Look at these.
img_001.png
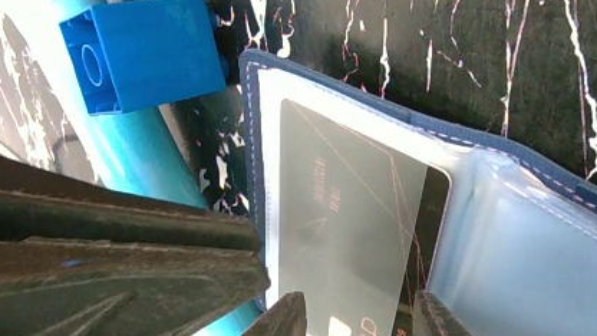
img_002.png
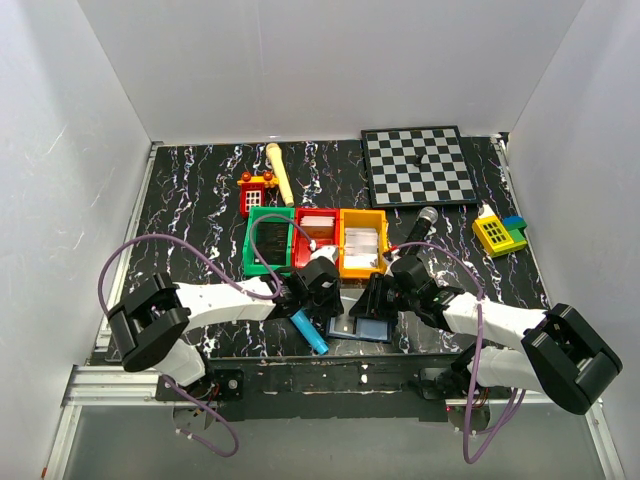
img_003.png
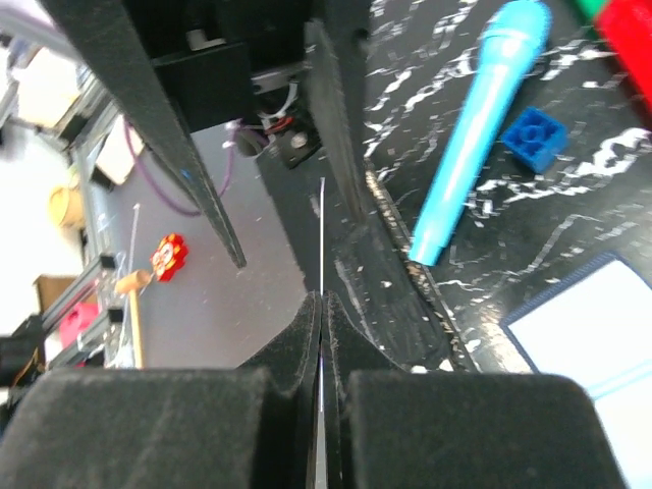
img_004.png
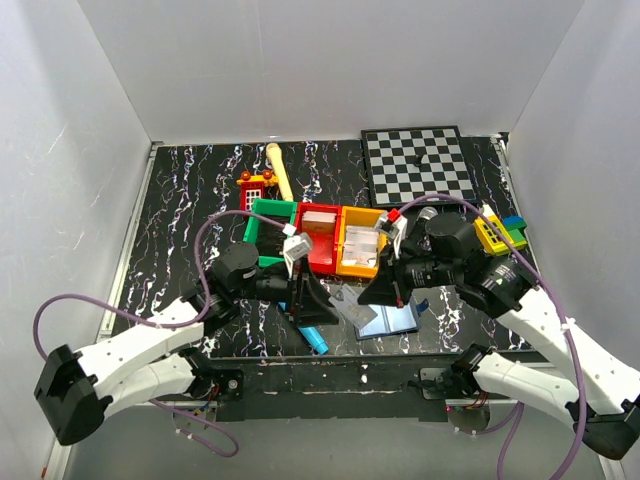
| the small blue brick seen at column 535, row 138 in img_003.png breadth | 43 millimetres |
